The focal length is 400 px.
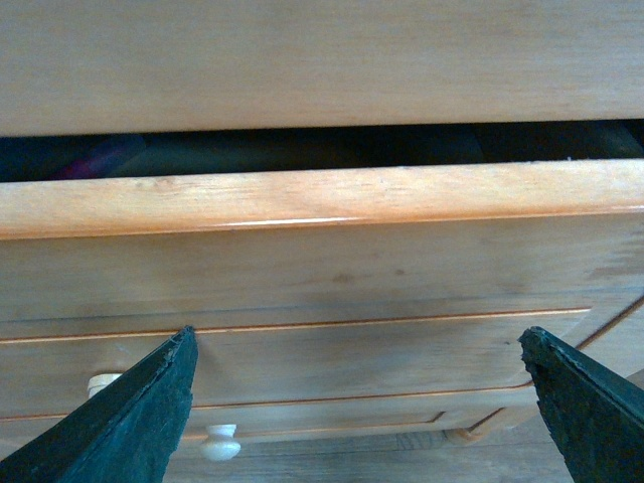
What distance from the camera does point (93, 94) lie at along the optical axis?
7.1 cm

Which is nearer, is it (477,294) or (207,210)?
(207,210)

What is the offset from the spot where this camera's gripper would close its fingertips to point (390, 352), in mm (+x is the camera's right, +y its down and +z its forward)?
(13, 10, 22)

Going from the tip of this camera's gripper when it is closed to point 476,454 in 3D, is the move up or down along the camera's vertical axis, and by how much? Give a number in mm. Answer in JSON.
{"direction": "down", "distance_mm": 193}

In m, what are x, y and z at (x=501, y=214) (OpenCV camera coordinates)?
(0.034, -0.006, 0.075)

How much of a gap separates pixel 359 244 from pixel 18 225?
0.205ft

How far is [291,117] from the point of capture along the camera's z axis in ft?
0.247

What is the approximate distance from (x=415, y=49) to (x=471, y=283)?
0.169 ft

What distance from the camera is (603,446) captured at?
75mm

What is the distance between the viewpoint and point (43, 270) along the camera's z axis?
0.079 metres

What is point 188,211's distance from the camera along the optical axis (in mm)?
74

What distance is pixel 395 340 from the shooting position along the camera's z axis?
11.6cm

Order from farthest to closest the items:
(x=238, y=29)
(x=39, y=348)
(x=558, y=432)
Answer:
1. (x=39, y=348)
2. (x=558, y=432)
3. (x=238, y=29)

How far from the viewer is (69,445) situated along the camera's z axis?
62 millimetres

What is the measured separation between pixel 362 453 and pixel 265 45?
1.403 feet

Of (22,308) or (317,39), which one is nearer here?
(317,39)

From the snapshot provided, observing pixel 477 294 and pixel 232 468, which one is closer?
pixel 477 294

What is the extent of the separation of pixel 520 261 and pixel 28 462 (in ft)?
0.315

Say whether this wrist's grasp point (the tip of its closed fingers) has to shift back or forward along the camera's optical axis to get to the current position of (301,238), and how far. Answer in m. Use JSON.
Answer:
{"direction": "back", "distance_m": 0.025}

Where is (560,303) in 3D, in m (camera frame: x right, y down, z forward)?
(0.063, 0.015, 0.105)

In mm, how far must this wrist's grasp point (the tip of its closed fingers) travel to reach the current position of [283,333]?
20

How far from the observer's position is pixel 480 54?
0.228 ft

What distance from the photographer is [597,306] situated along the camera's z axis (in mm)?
110

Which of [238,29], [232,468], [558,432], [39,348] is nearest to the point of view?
[238,29]

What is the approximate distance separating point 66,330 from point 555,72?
124mm

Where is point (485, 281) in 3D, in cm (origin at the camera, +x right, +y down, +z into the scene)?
(3.8, 0.8, 9.2)

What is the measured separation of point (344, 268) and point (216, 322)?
1.54 inches
